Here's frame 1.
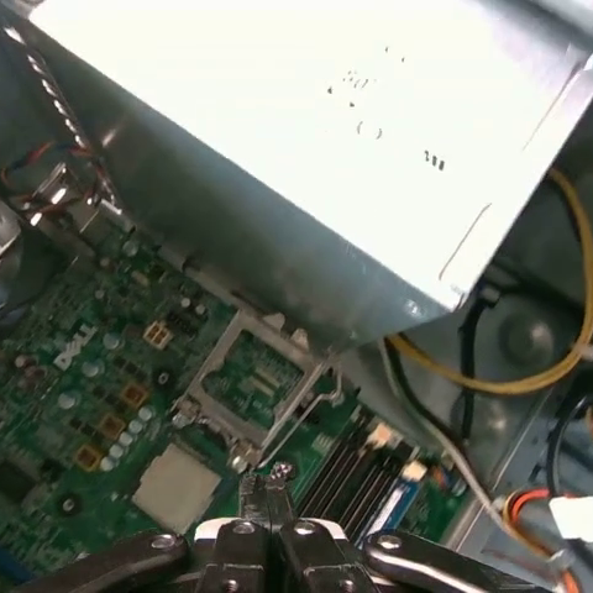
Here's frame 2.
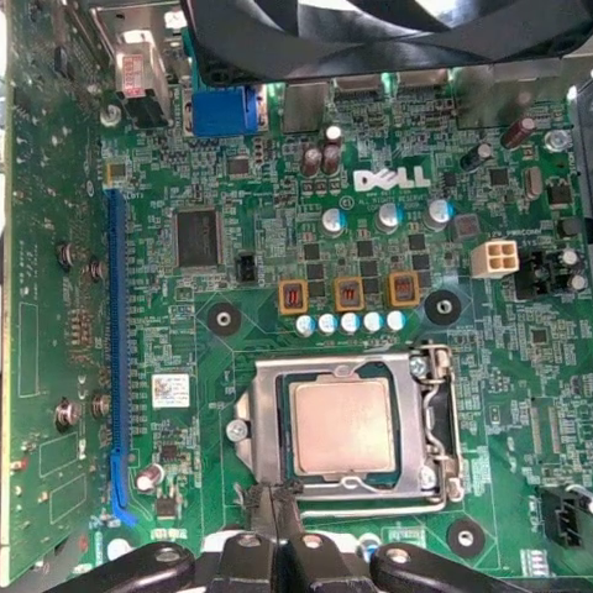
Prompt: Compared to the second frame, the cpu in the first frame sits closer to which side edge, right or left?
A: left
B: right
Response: A

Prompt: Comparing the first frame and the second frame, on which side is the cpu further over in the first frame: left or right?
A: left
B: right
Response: A

